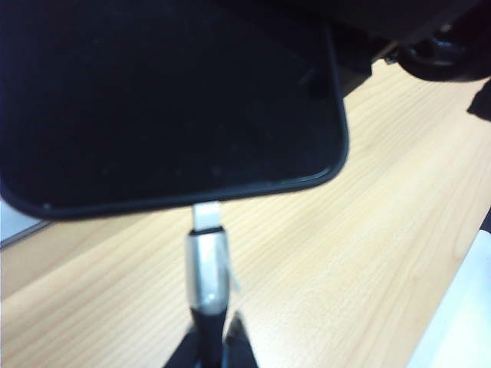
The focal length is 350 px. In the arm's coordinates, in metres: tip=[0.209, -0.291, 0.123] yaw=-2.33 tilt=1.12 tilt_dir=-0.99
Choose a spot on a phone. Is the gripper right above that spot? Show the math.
Phone: pixel (142, 105)
Spot straight below the gripper: (146, 356)
Offset right in the picture ≈ -0.034 m
Offset up in the picture ≈ 0.037 m
Picture right, in the arm's axes = (cos(yaw), sin(yaw)) = (cos(-2.33), sin(-2.33)) = (-0.688, -0.725)
Picture up, in the arm's axes = (-sin(yaw), cos(yaw)) = (0.725, -0.688)
Move = offset right × picture right + offset up × picture up = -0.034 × (-0.688, -0.725) + 0.037 × (0.725, -0.688) = (0.050, -0.001) m
New position = tip + move = (0.209, -0.291) + (0.050, -0.001) = (0.259, -0.292) m
Distance to move = √(0.050² + (-0.001)²) = 0.050 m
Lined up (within 0.02 m)? 0.050 ≥ 0.02, so no
